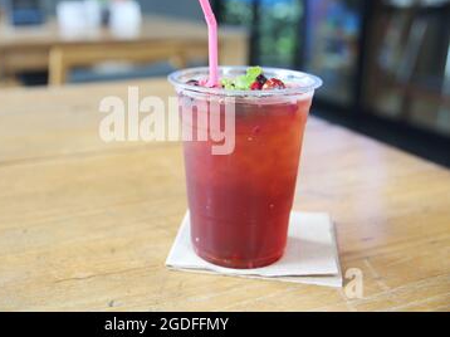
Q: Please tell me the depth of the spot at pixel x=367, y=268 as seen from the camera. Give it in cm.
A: Close to 53 centimetres.
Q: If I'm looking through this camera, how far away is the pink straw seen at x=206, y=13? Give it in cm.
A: 53 centimetres or so.
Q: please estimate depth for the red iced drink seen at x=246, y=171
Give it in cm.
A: Roughly 54 centimetres from the viewpoint.
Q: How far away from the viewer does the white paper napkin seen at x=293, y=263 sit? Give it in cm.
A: Maybe 54 centimetres.
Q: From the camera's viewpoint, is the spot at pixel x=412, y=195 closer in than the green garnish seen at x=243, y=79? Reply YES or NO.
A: NO
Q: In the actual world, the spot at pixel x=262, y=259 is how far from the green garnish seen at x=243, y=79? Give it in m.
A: 0.11 metres or so.
